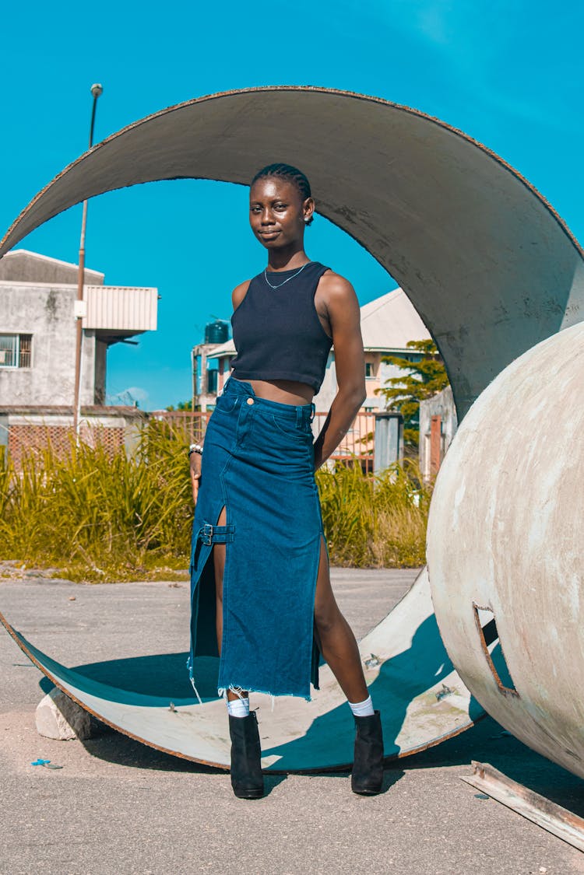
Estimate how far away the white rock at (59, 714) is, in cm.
366.8
